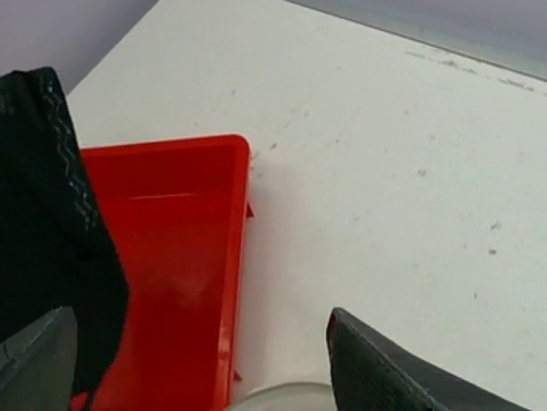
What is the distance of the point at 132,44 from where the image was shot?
0.840 meters

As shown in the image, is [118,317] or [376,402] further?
[118,317]

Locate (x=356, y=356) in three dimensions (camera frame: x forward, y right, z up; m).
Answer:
(0.115, 0.015, -0.028)

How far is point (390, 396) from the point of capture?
0.314ft

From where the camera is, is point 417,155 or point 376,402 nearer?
point 376,402

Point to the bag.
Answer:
[10,251]

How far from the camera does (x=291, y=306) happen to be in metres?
0.591

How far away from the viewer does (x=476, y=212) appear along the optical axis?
610mm

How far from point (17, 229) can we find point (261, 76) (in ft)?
1.510

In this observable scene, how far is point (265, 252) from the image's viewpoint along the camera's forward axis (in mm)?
627

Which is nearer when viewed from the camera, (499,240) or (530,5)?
(499,240)

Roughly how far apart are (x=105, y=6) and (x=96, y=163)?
1.068 ft

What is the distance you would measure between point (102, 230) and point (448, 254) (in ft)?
1.114

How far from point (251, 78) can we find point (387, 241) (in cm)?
28.1

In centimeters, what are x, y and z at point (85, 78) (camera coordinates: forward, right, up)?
(82.2, -26.0, 17.7)

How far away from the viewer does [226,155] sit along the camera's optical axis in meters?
0.618

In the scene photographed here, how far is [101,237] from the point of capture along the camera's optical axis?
39.6 centimetres

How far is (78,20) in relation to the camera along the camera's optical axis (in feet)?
2.708

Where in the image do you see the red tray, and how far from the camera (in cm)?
[175,247], 64.6 cm
